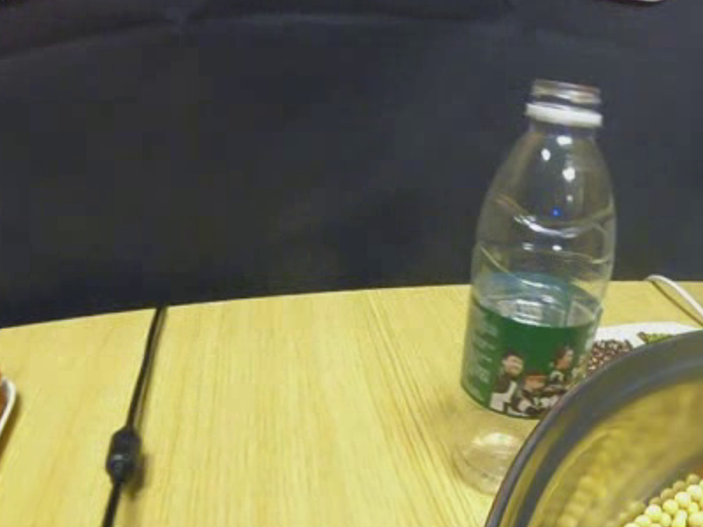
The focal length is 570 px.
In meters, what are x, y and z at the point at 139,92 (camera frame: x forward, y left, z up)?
(0.477, 0.192, 0.190)

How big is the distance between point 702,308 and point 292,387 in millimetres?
422

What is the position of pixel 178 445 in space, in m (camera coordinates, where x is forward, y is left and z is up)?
(0.292, 0.100, -0.112)

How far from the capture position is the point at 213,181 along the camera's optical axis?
523mm

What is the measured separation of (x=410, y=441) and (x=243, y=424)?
10.0cm

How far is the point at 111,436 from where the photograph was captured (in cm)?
29.4

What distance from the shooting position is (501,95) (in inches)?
20.82

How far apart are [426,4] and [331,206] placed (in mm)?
248

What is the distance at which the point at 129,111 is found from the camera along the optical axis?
482 millimetres

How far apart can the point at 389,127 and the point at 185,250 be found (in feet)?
0.78

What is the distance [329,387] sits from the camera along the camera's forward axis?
1.174 feet

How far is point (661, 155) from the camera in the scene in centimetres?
57.3

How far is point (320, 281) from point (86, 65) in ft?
1.14

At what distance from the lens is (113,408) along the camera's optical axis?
0.32 m

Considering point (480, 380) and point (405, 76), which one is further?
point (405, 76)

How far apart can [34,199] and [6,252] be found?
71 millimetres

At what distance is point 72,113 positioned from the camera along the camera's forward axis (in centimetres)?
47.1

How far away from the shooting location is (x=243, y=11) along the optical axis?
463mm

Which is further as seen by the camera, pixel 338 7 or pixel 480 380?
pixel 338 7

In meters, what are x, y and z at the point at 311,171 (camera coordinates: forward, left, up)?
(0.536, 0.038, 0.102)

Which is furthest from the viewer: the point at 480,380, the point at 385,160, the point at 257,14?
the point at 385,160

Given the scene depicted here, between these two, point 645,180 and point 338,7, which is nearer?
point 338,7

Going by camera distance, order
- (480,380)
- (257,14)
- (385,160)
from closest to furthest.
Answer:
1. (480,380)
2. (257,14)
3. (385,160)
